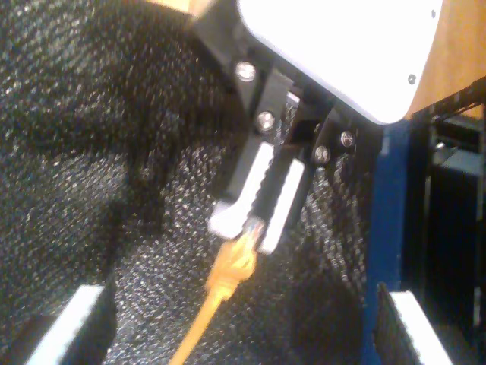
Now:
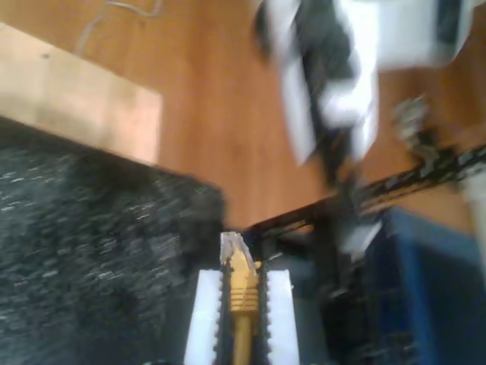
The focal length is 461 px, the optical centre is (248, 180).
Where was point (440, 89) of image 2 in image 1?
out of view
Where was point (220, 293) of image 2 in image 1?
moved
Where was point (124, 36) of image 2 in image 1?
out of view
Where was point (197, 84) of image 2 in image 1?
out of view
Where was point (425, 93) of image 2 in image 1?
out of view
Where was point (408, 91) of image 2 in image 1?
out of view
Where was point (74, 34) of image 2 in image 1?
out of view
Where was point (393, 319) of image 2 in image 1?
out of view
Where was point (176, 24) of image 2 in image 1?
out of view
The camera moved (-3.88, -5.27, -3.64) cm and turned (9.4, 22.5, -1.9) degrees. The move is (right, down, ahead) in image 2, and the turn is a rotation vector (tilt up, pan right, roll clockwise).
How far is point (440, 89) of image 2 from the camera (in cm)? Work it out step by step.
In image 1: out of view, so can't triangulate
Estimated depth ≈ 329.5 cm
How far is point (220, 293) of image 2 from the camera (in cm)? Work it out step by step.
In image 1: it moved, so can't triangulate
Estimated depth ≈ 12.2 cm
